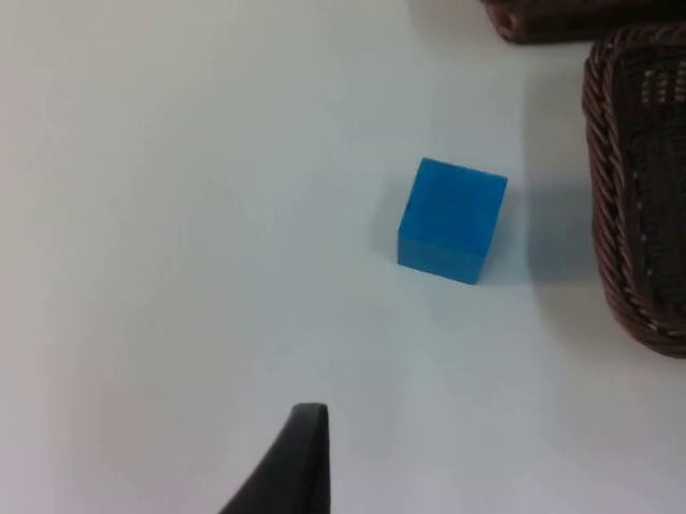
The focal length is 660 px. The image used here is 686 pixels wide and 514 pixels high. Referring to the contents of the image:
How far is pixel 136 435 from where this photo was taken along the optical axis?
367 mm

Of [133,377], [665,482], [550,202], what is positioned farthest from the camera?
[550,202]

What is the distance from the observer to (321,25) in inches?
18.33

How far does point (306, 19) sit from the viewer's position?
1.536 ft

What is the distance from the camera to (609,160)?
34.4 centimetres

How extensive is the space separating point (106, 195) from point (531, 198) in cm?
26.8

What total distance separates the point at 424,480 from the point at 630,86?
0.837 ft

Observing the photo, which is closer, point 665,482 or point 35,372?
point 665,482

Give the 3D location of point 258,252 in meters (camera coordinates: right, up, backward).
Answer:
(-0.055, 0.010, -0.403)

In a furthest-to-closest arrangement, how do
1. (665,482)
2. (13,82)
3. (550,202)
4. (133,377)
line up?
(13,82) → (550,202) → (133,377) → (665,482)

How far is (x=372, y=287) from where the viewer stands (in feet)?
1.280

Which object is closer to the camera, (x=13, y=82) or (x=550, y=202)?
(x=550, y=202)

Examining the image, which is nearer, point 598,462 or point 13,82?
point 598,462

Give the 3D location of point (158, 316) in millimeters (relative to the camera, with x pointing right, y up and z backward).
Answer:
(-113, -28, -391)

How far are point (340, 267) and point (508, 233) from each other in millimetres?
104

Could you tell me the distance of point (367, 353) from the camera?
1.233 feet

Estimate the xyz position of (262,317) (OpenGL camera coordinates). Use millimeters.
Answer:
(-51, -29, -387)

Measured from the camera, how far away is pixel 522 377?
36.6 centimetres

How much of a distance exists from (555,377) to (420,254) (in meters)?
0.101

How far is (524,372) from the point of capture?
367 mm

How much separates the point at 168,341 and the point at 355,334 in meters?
0.109

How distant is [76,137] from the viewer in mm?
441

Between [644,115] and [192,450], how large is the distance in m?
0.330
